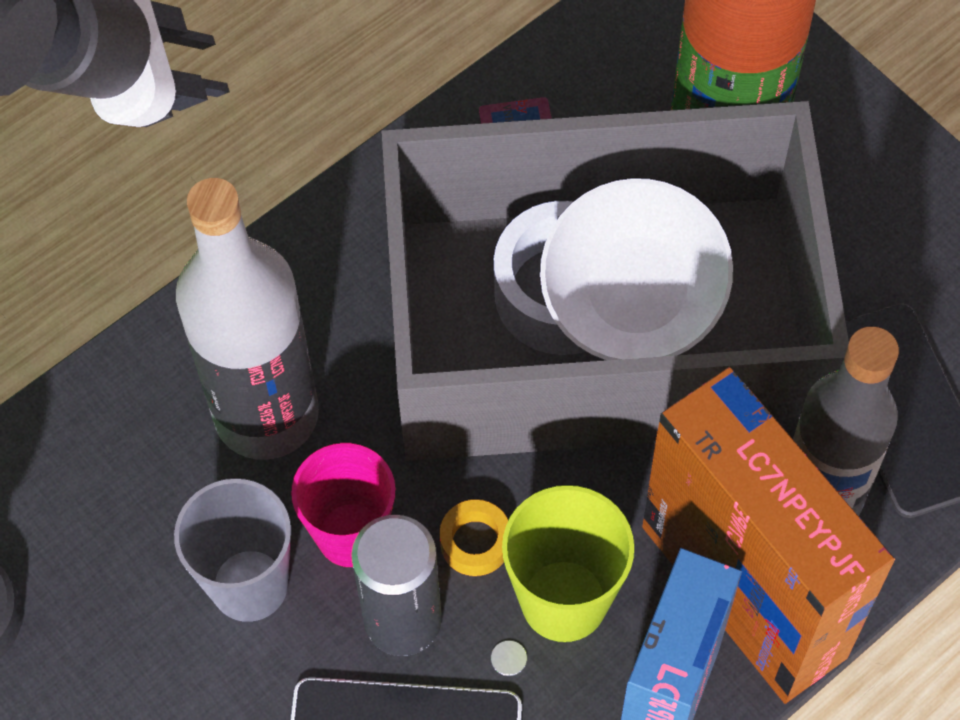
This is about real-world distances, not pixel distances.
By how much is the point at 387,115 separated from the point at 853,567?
47.30 inches

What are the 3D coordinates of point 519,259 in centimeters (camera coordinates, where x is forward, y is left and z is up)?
(152.9, -2.9, 7.4)

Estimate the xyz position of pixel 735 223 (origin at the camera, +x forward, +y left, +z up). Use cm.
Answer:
(155.6, -19.1, 10.2)

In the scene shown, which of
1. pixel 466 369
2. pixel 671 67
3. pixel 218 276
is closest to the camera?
pixel 218 276

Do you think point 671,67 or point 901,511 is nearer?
point 901,511

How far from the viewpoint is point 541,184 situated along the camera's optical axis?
59.86 inches

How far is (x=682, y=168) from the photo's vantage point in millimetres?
1515

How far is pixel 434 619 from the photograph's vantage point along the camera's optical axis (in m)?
1.384

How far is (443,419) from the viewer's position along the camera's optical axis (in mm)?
1420

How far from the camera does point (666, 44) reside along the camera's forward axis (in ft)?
5.347

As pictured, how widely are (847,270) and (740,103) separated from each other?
0.162 m

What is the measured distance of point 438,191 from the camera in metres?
1.519

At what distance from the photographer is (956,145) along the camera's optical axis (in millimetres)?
1587

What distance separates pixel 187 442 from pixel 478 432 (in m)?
0.212

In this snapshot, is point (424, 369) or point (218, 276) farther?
point (424, 369)

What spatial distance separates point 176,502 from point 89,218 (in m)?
0.867

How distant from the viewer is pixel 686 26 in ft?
4.728
